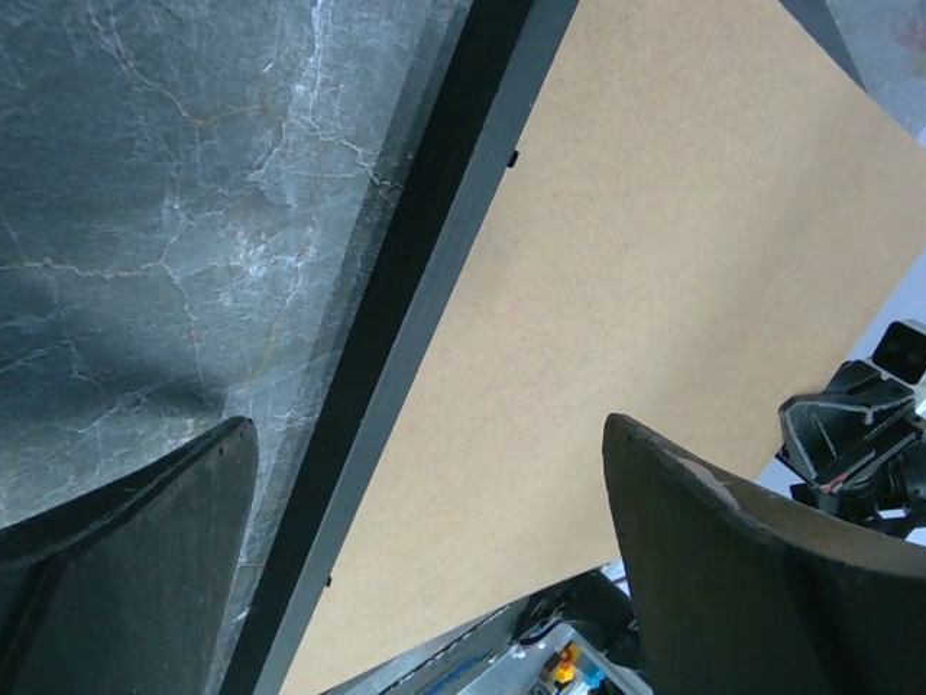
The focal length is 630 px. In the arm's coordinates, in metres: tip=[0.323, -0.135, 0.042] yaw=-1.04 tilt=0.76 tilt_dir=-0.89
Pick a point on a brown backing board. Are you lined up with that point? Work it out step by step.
Brown backing board: pixel (725, 203)
Spot straight below the gripper: (341, 355)
Offset right in the image ≈ 0.177 m
Offset up in the image ≈ -0.019 m, ignoring height (the point only appears above the landing spot because of the viewpoint)
Image right, in the arm's axes = (cos(yaw), sin(yaw)) = (cos(-1.04), sin(-1.04)) = (0.506, -0.862)
Image up, in the arm's axes = (-sin(yaw), cos(yaw)) = (0.862, 0.506)
Move = offset right × image right + offset up × image up = 0.177 × (0.506, -0.862) + (-0.019) × (0.862, 0.506) = (0.073, -0.162) m
New position = tip + move = (0.323, -0.135) + (0.073, -0.162) = (0.396, -0.297) m
Distance to move = √(0.073² + (-0.162)²) = 0.178 m
Lined up (within 0.02 m)? 0.178 ≥ 0.02, so no
